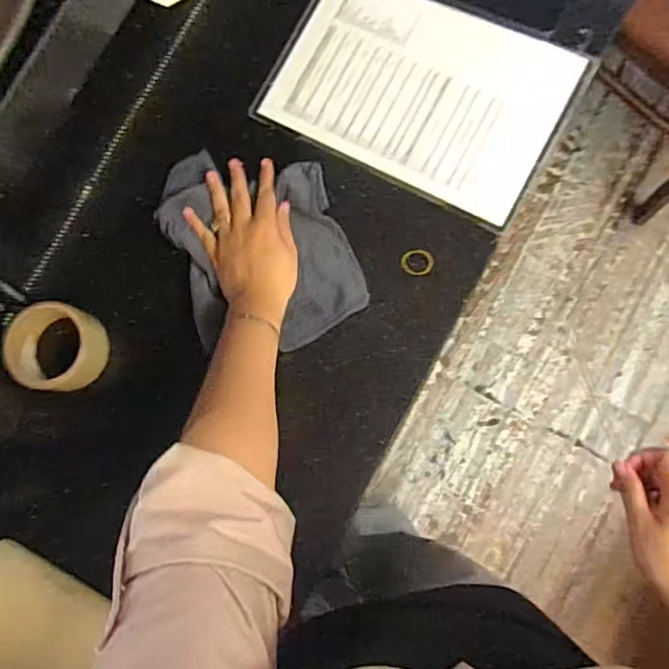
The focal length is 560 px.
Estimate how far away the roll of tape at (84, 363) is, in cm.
58.5
